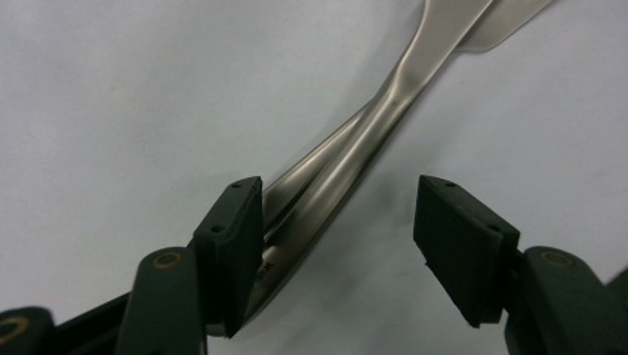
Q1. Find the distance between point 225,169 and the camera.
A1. 114 mm.

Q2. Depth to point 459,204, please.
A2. 76 mm.

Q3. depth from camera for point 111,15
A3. 110 mm.

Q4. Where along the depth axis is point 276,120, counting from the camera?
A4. 112 mm.

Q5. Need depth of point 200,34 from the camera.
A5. 110 mm.

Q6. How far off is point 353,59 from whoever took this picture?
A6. 110 mm.

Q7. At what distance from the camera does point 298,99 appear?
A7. 111 mm.

